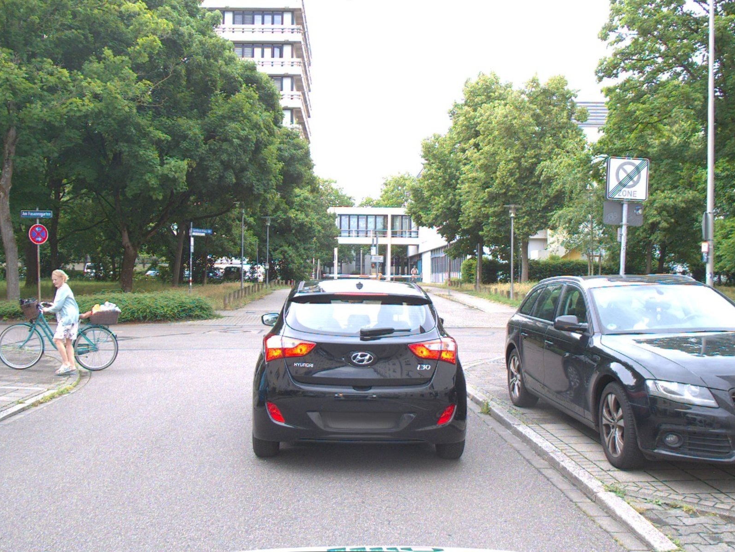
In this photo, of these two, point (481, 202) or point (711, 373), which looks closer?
point (711, 373)

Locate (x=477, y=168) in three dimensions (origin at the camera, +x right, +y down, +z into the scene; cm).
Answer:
(725, -670, 4883)

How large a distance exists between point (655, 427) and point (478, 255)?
46.6 m

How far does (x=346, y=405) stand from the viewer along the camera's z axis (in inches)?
218

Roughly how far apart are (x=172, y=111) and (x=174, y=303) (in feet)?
27.5

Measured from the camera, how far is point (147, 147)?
2609 centimetres

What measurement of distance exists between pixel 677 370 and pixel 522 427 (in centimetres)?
220

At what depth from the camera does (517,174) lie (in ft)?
138

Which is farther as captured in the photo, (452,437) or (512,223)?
(512,223)

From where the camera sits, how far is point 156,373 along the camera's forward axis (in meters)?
11.8

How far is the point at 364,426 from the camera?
550cm

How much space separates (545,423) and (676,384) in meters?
2.32

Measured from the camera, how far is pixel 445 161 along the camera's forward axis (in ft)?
161

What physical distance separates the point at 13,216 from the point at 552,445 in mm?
25756

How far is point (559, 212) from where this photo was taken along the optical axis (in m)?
33.4

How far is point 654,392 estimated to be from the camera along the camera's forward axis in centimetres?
537

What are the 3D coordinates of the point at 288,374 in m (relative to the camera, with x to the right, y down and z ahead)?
(-0.60, 0.71, 5.65)

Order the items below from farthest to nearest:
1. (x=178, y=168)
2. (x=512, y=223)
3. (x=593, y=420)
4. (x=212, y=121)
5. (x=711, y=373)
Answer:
(x=512, y=223) > (x=212, y=121) > (x=178, y=168) > (x=593, y=420) > (x=711, y=373)

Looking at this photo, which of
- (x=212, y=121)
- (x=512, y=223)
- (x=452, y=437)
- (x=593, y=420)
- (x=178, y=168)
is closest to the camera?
(x=452, y=437)

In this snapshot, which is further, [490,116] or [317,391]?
[490,116]

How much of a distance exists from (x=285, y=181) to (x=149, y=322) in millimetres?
14660

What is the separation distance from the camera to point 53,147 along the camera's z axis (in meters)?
24.7

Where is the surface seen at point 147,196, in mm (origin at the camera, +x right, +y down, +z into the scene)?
(-8123, -2804, 27143)
